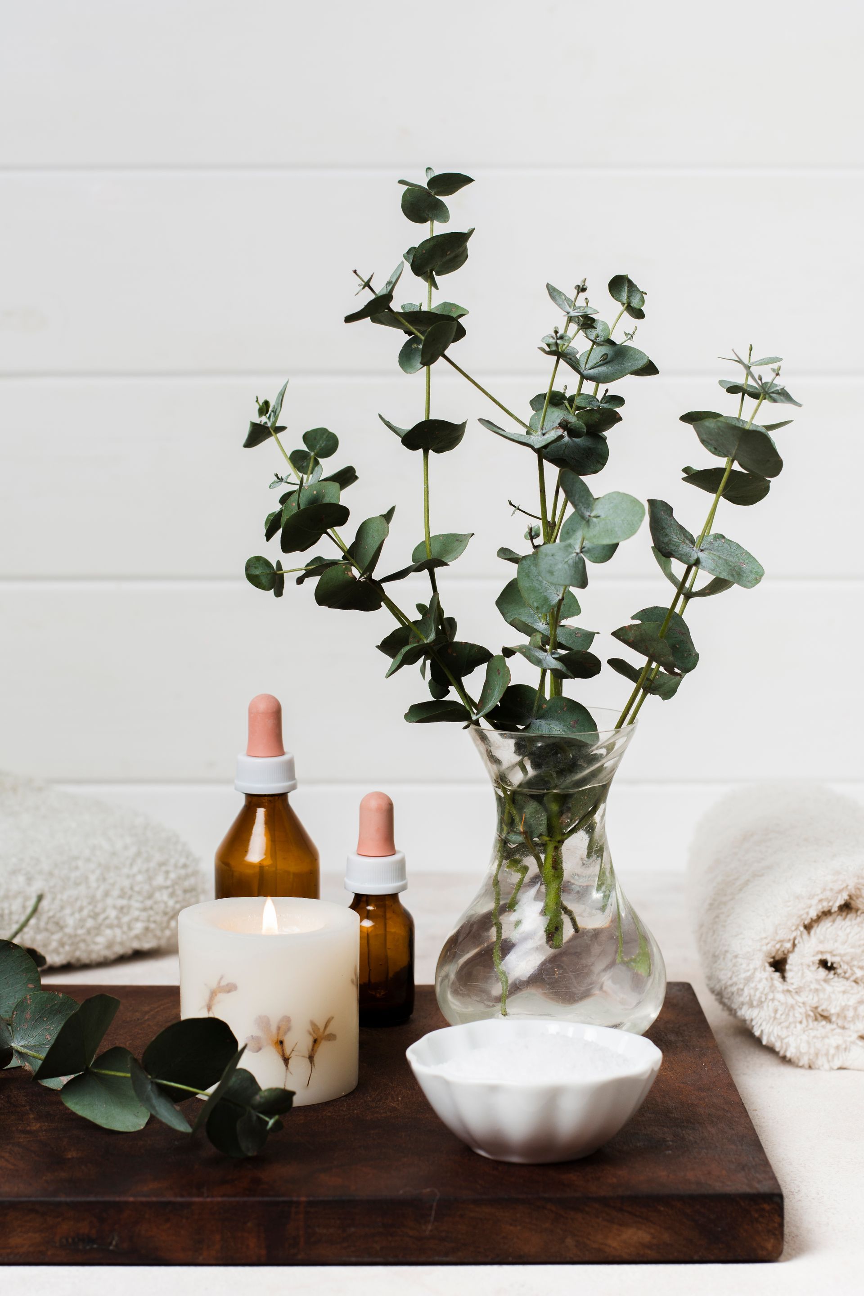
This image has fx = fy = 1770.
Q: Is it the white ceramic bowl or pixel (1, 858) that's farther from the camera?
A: Pixel (1, 858).
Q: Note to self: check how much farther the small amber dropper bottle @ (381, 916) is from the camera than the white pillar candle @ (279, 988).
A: 4.7 in.
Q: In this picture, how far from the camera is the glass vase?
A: 30.5 in.
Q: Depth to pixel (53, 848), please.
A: 39.5 in.
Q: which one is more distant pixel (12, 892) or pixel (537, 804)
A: Pixel (12, 892).
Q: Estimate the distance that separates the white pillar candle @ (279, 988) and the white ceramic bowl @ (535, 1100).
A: 5.1 in.
